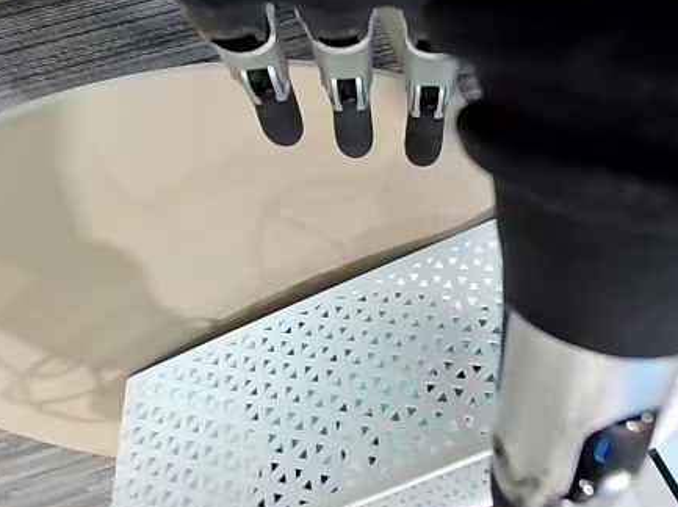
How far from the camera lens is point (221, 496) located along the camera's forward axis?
256mm

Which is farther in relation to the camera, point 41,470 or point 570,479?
point 41,470

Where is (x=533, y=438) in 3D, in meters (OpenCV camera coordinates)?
(0.030, 0.028, 0.069)

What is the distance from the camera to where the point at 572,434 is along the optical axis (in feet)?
0.212

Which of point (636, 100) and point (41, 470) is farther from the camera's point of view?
point (41, 470)

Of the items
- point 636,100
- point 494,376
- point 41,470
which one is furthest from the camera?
point 41,470

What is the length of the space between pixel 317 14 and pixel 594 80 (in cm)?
5.7

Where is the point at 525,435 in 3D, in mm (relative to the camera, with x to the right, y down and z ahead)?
(29, 28, 70)

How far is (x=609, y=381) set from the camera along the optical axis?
57 millimetres

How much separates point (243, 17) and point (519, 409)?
82 mm

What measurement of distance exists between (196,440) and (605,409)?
258 millimetres

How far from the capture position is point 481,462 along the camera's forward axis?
0.407 metres

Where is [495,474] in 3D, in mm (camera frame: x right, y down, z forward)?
(28, 40, 83)

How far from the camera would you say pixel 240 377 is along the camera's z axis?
0.287 m

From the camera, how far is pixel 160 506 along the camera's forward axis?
26.6 centimetres

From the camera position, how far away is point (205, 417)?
0.928 ft

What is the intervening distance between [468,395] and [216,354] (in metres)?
0.154

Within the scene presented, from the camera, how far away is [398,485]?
22.6 cm

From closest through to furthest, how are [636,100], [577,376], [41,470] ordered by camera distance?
[636,100] → [577,376] → [41,470]

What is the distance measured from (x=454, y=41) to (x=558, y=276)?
29 millimetres

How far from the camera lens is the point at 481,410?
0.226 meters

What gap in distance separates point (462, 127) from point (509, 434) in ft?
0.164

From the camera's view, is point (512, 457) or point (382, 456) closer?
point (512, 457)
